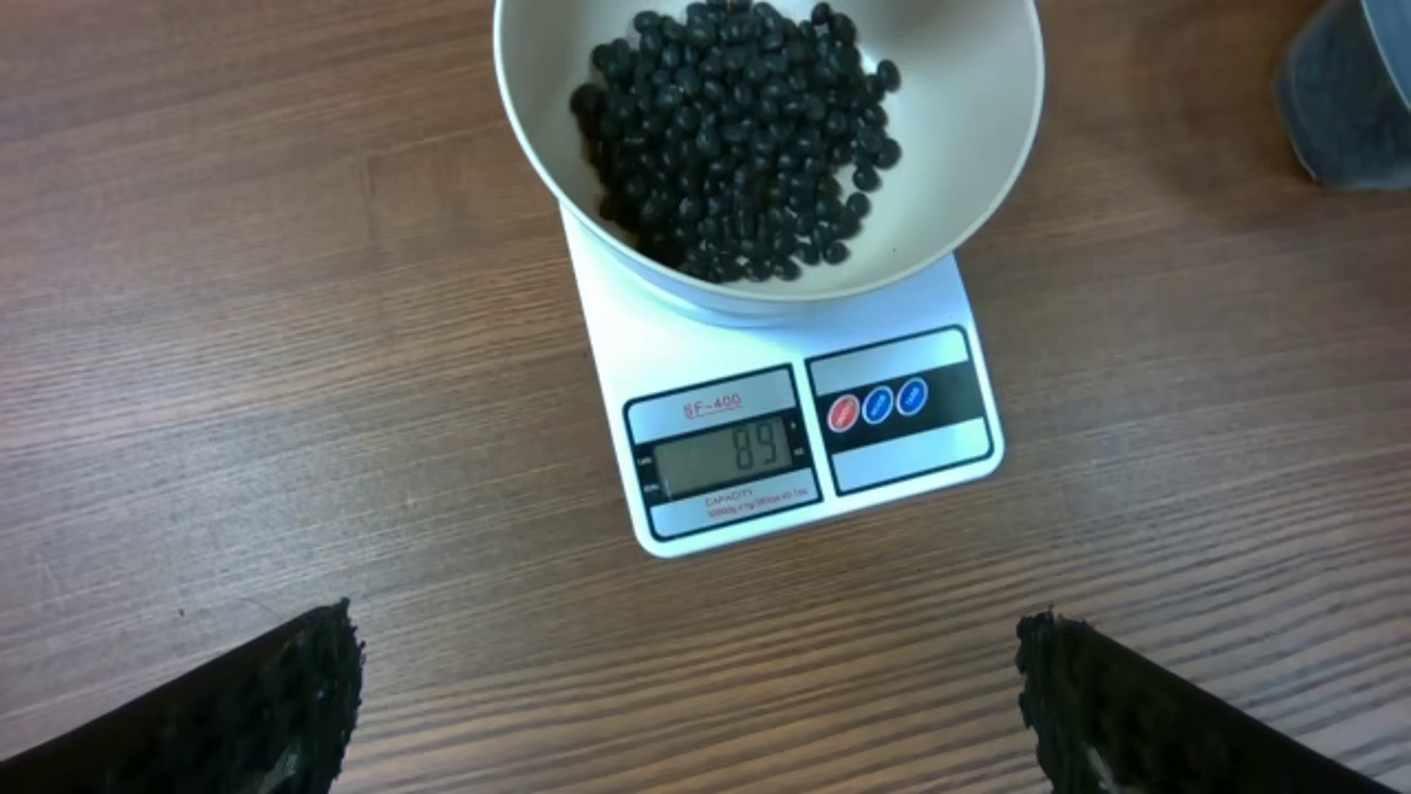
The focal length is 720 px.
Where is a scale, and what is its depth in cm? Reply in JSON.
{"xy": [816, 417], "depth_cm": 28.1}
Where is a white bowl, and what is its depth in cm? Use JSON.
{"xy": [962, 45], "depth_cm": 25.2}
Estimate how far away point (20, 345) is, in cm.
28.3
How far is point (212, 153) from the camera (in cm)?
30.2
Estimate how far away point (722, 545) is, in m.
0.289
